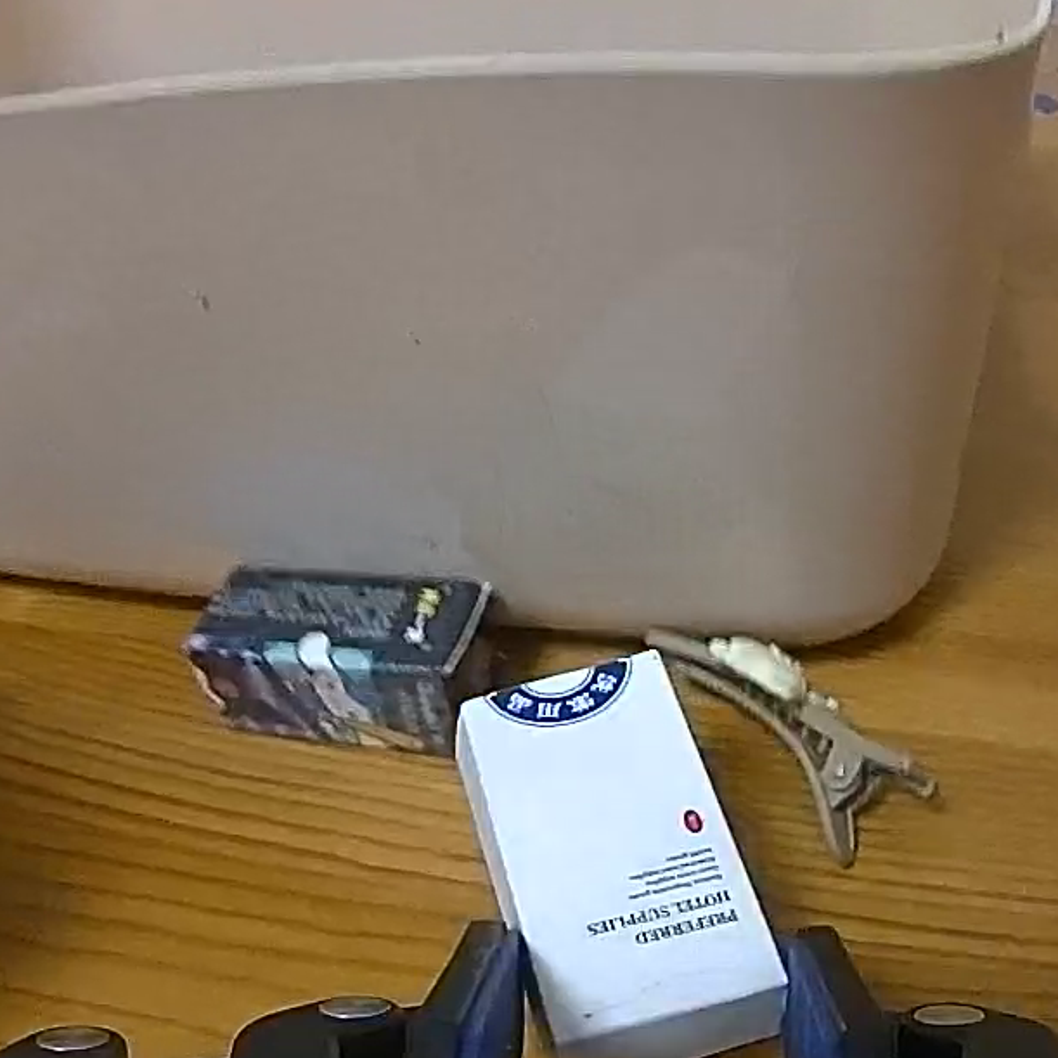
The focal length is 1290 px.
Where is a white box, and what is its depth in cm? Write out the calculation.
Location: (620, 880)
Edge pixels: (501, 908), (730, 832)
Apparent span = sqrt((730 - 501)^2 + (908 - 832)^2) = 241 px
Real span: about 2.9 cm
Distance from the camera = focal length * real span / apparent span = 1290 * 2.9 / 241 = 15.5 cm
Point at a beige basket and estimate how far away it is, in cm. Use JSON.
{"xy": [534, 224], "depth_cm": 17.2}
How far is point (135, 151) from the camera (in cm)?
16.8
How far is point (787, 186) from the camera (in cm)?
16.4
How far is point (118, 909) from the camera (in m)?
0.206
